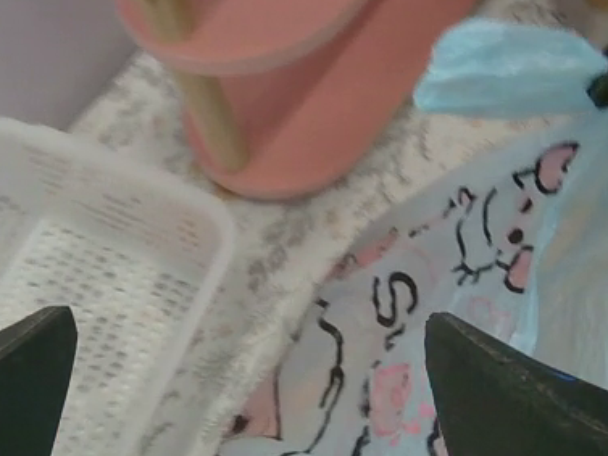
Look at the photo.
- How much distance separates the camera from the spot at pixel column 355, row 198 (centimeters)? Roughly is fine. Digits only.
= 55
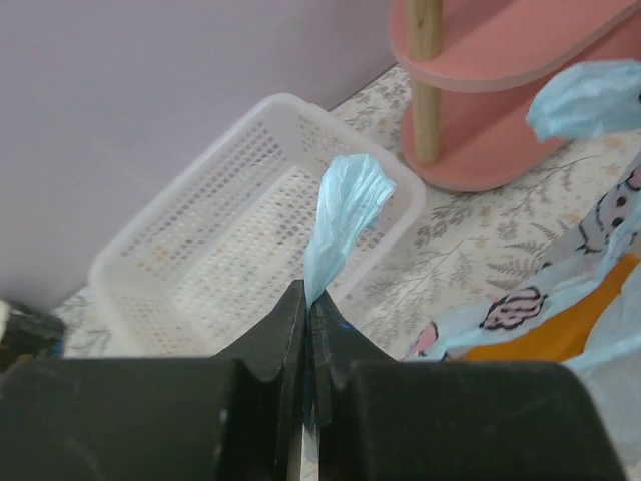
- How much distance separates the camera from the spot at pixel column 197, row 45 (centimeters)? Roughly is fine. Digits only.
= 45
